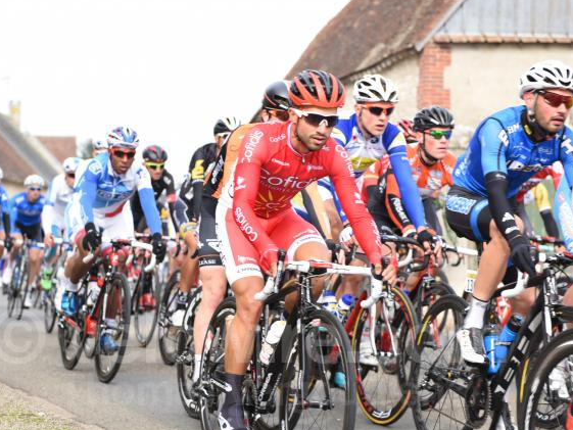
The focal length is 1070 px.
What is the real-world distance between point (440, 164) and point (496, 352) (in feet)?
12.2

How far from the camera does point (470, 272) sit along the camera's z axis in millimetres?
6746

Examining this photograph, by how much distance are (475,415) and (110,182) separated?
17.4 feet

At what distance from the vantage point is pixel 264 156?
5.88 m

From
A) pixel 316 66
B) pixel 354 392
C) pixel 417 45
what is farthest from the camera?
pixel 316 66

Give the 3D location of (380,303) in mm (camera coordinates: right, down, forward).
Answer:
(650, 615, 7406)

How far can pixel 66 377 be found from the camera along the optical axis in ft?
32.1

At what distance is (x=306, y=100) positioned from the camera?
5.70m

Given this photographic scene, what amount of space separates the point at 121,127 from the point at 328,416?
16.5ft

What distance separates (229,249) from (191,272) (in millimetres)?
4588

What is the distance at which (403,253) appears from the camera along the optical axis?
866 centimetres

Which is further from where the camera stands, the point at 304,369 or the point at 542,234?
the point at 542,234

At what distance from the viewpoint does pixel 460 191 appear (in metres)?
6.78

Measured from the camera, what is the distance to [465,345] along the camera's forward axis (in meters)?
6.06

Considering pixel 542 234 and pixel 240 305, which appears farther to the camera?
pixel 542 234

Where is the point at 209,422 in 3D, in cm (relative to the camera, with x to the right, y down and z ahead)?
(-47, 126, 649)

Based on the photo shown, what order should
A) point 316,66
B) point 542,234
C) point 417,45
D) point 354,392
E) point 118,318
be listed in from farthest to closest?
point 316,66 > point 417,45 > point 542,234 > point 118,318 > point 354,392

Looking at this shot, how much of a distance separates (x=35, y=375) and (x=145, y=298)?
11.1 feet

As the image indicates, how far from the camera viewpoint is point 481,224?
21.2ft

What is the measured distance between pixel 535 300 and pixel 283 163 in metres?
1.55

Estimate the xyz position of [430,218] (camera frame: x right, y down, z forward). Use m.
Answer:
(1.29, 0.03, 9.66)

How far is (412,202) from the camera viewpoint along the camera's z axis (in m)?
7.77

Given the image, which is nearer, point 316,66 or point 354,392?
point 354,392
